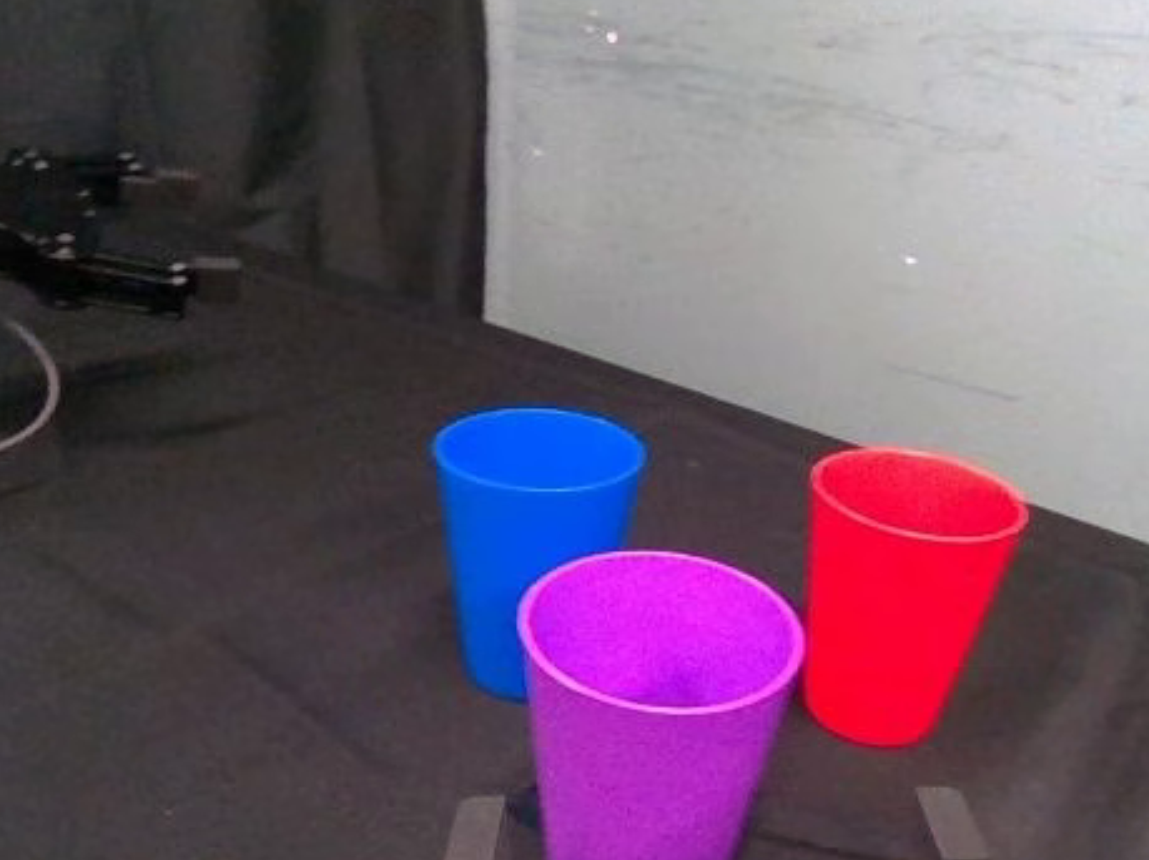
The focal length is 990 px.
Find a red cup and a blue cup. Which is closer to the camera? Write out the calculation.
Red cup: pixel (874, 630), depth ≈ 29.4 cm
Blue cup: pixel (568, 462), depth ≈ 33.6 cm
Compare the depths: 29.4 < 33.6
Closer to the camera: red cup
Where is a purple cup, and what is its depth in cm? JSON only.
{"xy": [663, 655], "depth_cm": 26.1}
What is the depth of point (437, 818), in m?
0.273
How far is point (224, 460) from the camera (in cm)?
46.1
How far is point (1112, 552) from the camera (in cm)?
45.5
